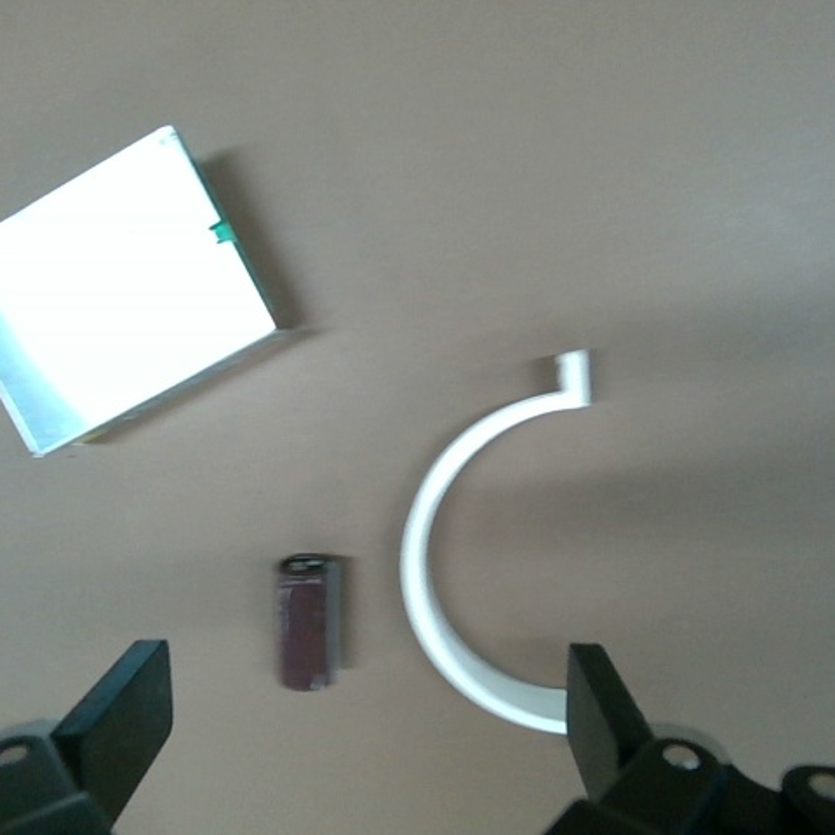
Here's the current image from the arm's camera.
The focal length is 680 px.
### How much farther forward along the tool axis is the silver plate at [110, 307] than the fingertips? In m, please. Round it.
0.14 m.

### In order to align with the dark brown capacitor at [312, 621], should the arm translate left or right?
Left.

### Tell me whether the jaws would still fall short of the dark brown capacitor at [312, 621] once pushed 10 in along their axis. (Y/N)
N.

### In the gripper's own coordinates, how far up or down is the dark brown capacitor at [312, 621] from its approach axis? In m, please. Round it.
0.05 m down.

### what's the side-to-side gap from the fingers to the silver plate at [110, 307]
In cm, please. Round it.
12 cm left.

